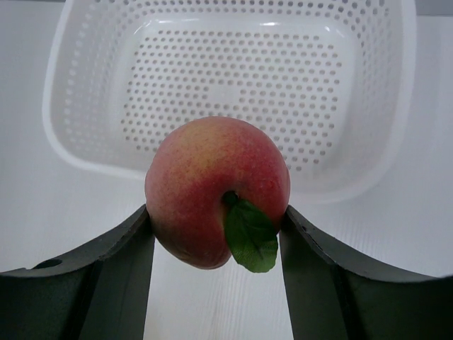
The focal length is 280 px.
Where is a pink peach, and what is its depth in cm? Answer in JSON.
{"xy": [213, 187], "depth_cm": 11.0}
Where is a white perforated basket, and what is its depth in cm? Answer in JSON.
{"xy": [71, 145], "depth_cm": 29.8}
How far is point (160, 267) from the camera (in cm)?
33.9
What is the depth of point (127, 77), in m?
0.372
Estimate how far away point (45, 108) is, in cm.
29.3
